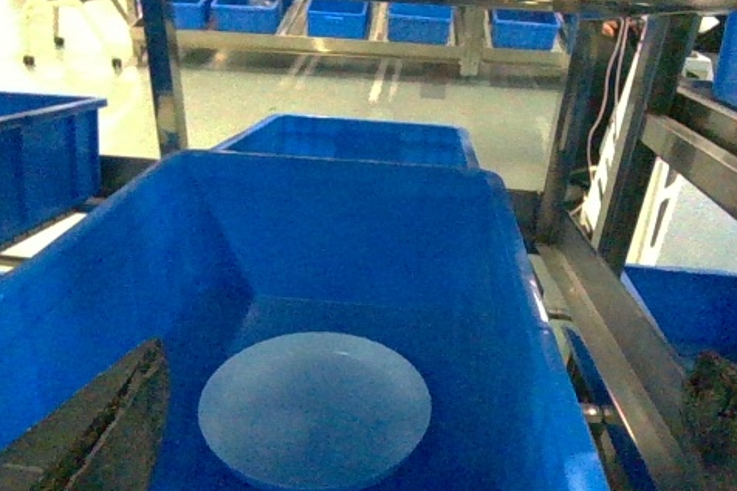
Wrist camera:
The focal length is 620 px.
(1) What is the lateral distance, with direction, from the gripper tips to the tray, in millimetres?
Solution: left by 60
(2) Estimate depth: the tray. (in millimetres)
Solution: 518
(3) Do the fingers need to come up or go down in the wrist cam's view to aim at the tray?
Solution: down
